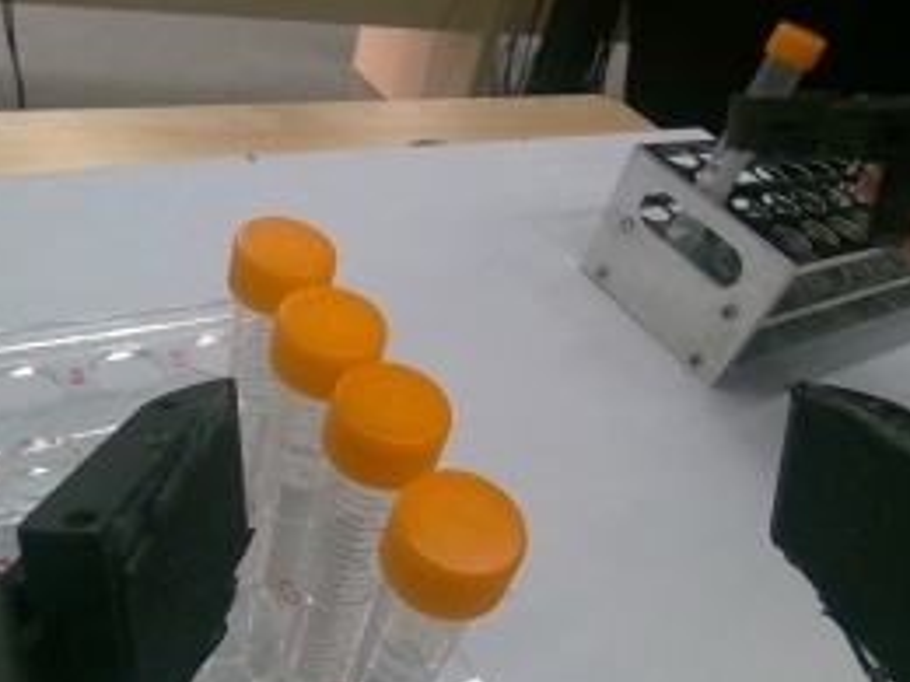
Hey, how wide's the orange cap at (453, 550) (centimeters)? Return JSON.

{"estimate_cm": 2.0}

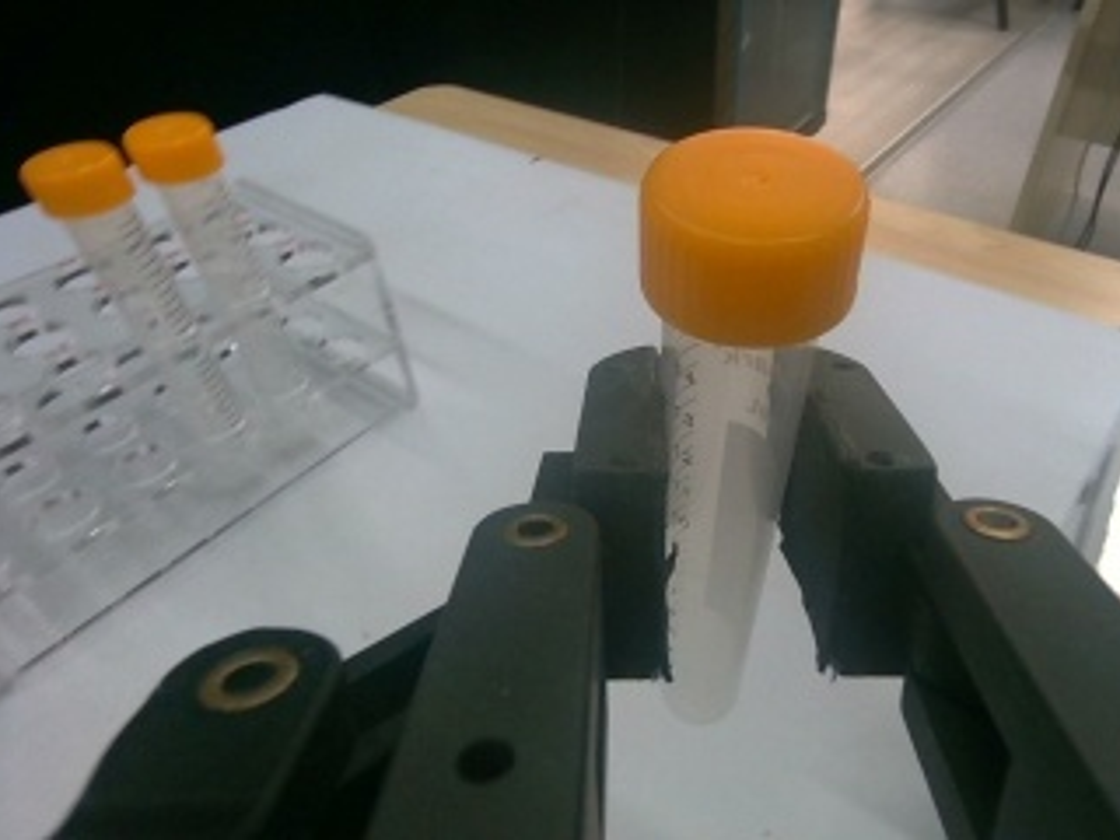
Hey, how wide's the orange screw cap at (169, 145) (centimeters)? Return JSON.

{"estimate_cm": 2.1}

